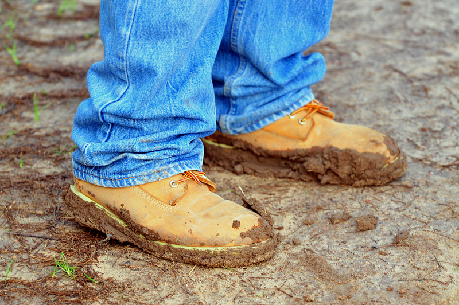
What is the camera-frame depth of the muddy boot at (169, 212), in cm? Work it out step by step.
Edges: (62, 197), (272, 228)
Real size across the view ≈ 31.9 cm
Apparent size = √((272 − 62)² + (228 − 197)²) = 212 px
Focal length ≈ 1900 px
Distance = focal length × real size ÷ apparent size = 1900 × 31.9 ÷ 212 = 285.9 cm
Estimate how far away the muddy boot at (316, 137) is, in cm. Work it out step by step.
Edges: (202, 139), (407, 164)
Real size across the view ≈ 32.8 cm
Apparent size = √((407 − 202)² + (164 − 139)²) = 207 px
Distance = focal length × real size ÷ apparent size = 1900 × 32.8 ÷ 207 = 301.1 cm
